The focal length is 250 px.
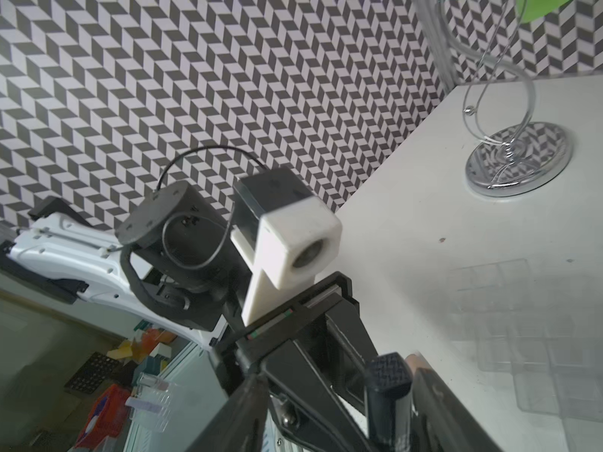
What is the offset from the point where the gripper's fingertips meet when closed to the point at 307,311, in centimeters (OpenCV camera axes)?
(-0.9, -0.6, 6.1)

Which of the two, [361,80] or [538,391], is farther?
[361,80]

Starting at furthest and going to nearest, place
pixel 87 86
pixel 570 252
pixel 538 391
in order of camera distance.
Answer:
pixel 87 86
pixel 570 252
pixel 538 391

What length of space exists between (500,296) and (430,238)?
14.8 cm

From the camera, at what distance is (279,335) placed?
5.47 inches

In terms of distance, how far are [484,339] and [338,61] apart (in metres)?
0.603

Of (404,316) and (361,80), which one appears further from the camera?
(361,80)

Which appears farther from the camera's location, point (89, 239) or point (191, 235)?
point (89, 239)

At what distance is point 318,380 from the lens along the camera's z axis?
123mm

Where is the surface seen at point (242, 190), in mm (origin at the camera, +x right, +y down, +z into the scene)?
(-26, -15, 118)

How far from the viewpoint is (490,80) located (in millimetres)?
589

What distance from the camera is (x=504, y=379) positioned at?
9.72 inches

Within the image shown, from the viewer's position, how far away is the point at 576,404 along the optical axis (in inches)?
7.94

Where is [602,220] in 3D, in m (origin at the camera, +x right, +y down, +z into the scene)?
(0.366, -0.007, 0.273)

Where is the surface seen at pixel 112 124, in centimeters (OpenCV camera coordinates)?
(-36.4, -18.3, 53.5)

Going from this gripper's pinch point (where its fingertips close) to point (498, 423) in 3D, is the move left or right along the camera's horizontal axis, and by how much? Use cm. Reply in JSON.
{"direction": "right", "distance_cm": 18.5}

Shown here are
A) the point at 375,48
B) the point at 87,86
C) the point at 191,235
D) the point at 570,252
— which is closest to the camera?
the point at 191,235

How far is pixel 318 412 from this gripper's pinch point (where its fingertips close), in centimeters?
3.5

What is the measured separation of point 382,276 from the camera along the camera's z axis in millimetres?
448

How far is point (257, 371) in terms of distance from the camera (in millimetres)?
131

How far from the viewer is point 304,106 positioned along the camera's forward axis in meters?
0.621

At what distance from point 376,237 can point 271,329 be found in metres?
0.420

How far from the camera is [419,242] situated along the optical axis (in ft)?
1.442

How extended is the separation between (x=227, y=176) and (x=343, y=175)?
31.0 cm

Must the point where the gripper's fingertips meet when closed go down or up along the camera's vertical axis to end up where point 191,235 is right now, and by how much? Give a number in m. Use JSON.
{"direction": "up", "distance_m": 0.048}

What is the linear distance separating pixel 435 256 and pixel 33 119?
29.09 inches

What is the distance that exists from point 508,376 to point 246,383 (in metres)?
0.307
